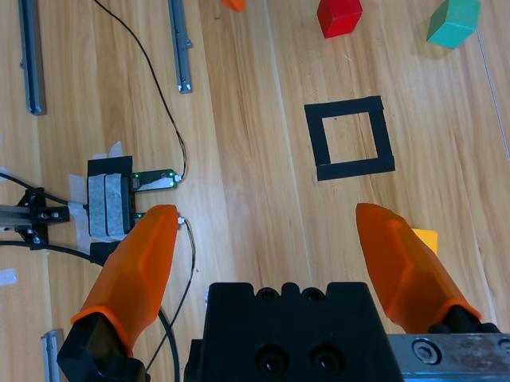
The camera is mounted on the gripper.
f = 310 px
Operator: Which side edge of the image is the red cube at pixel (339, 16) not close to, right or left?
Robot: left
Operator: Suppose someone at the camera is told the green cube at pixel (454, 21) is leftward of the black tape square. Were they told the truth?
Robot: no
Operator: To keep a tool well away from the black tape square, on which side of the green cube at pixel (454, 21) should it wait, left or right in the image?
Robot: right
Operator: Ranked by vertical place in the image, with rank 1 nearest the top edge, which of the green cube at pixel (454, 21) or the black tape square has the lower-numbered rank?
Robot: the green cube
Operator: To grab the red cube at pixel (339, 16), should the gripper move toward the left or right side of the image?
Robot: right
